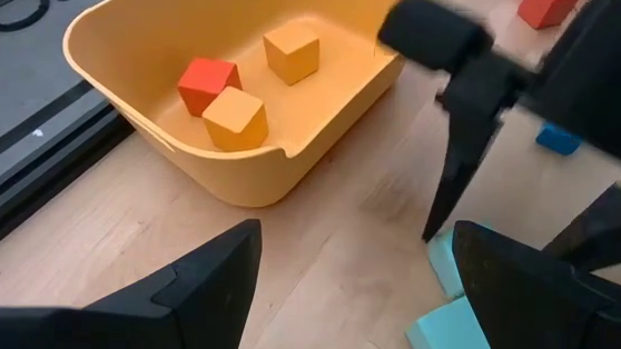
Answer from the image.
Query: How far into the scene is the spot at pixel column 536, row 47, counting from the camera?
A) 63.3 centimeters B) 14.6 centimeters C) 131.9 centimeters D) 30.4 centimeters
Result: D)
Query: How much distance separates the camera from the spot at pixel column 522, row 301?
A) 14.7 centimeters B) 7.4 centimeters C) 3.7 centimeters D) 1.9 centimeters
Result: B)
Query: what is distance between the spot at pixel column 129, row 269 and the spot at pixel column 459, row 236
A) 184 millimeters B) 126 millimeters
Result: A)
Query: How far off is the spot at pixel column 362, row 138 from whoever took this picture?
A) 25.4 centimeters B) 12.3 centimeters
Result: A)
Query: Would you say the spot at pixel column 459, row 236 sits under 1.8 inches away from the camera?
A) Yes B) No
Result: B)
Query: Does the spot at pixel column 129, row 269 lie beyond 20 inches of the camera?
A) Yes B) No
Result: B)
